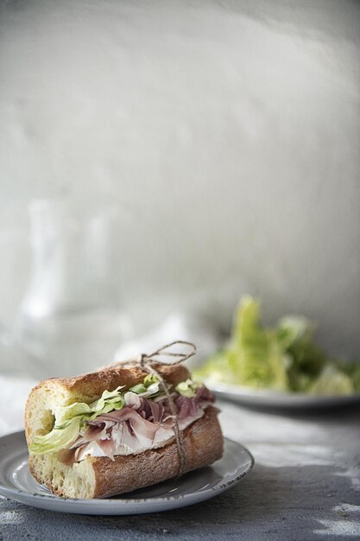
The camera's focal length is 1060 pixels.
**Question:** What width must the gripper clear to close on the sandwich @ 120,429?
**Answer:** About 8.7 centimetres.

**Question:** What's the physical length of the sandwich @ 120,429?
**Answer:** About 13.3 centimetres.

